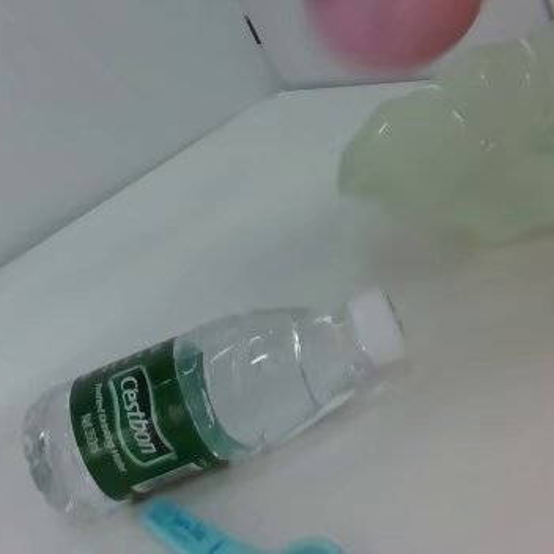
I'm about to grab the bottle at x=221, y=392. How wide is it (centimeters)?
About 5.9 centimeters
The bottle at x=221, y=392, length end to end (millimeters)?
About 176 millimeters
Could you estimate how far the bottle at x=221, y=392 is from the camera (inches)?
About 16.0 inches
